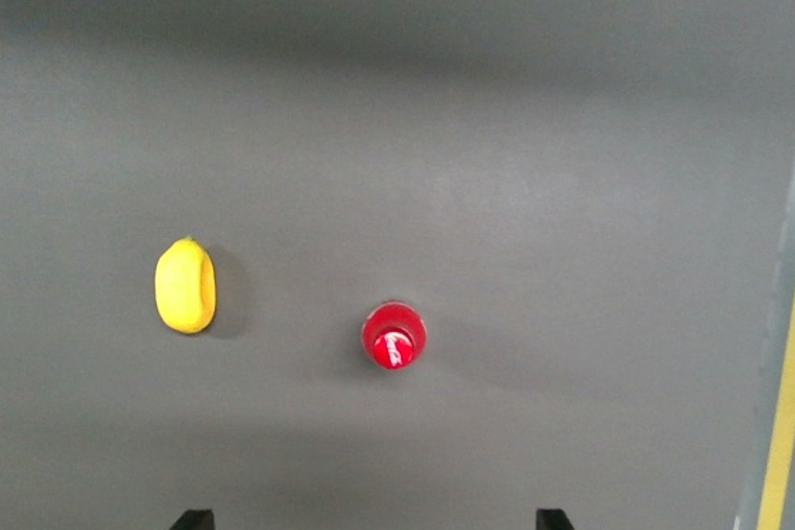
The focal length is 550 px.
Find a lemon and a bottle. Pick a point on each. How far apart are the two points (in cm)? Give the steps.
Lemon: at (184, 286), depth ≈ 48.4 cm
Bottle: at (394, 337), depth ≈ 35.8 cm
Offset in the image plane ≈ 19.5 cm
Depth offset = 48.4 - 35.8 = 12.6 cm
Total distance = sqrt(offset in the image plane^2 + depth offset^2) = sqrt(19.5^2 + 12.6^2) = 23.2 cm
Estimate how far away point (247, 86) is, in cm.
50.8
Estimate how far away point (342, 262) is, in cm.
52.8
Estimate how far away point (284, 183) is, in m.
0.52
